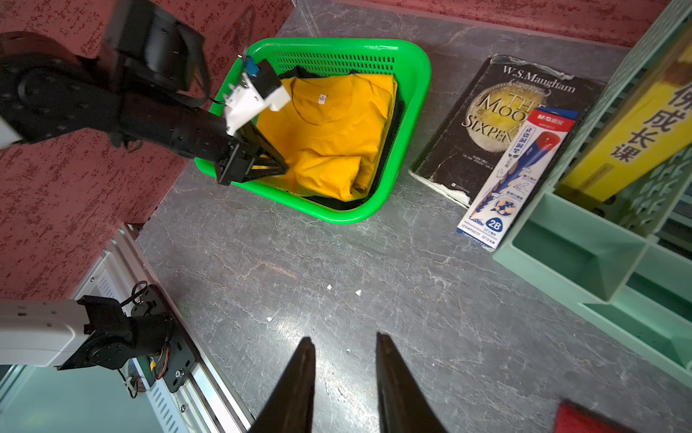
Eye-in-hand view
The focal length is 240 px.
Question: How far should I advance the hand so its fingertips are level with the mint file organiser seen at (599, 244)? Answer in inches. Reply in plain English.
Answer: Something like 5.9 inches.

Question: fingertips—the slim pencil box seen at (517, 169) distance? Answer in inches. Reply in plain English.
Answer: 12.8 inches, roughly.

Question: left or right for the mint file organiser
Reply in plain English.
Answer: Looks like right.

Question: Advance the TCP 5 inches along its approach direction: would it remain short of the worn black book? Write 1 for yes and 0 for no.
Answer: 1

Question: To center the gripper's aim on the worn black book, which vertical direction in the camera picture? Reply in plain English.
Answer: The gripper should go up.

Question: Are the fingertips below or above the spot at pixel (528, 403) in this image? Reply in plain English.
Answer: The fingertips appear above the spot at pixel (528, 403) in the image.

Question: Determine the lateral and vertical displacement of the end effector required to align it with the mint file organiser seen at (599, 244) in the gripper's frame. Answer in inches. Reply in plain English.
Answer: The gripper should go 10.5 inches to the right and 2.0 inches down.

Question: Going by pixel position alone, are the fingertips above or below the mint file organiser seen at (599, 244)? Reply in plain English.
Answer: The fingertips appear below the mint file organiser seen at (599, 244) in the camera image.

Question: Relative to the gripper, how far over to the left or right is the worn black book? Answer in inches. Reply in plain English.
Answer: Probably 8.9 inches to the right.

